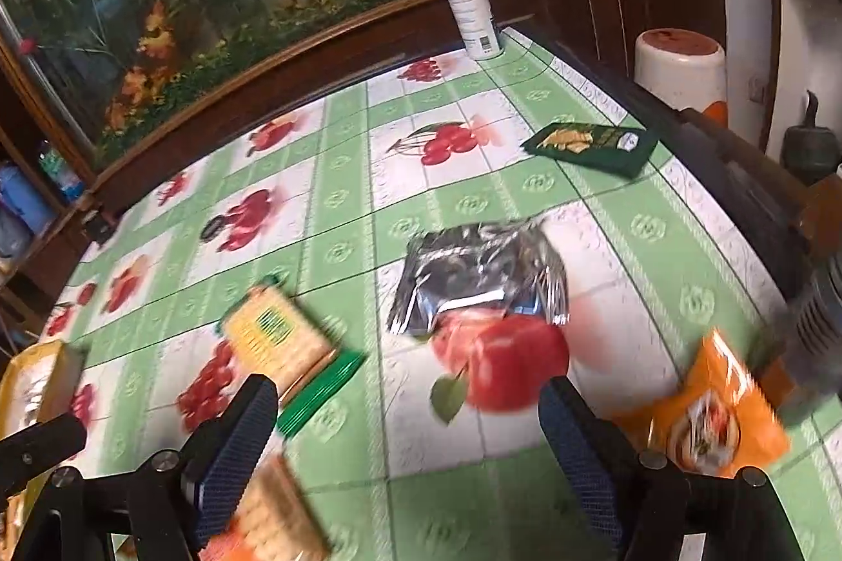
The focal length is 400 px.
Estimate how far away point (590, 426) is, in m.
0.08
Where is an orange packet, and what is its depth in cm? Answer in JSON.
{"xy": [719, 426], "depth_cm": 11.3}
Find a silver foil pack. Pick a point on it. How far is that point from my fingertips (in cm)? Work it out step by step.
Where the fingertips would meet: at (409, 382), depth ≈ 12.9 cm
Silver foil pack: at (504, 266), depth ≈ 19.4 cm
Forward = object depth - fingertip depth = 19.4 - 12.9 = 6.5 cm
Right of the fingertips ≈ 4.8 cm
Down from the fingertips ≈ -4.0 cm
Total distance = √(forward² + right² + down²) = √(6.5² + 4.8² + (-4.0)²) = 9.0 cm
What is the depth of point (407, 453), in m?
0.17
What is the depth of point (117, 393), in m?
0.28
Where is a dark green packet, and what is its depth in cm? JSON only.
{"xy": [615, 150], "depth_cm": 22.8}
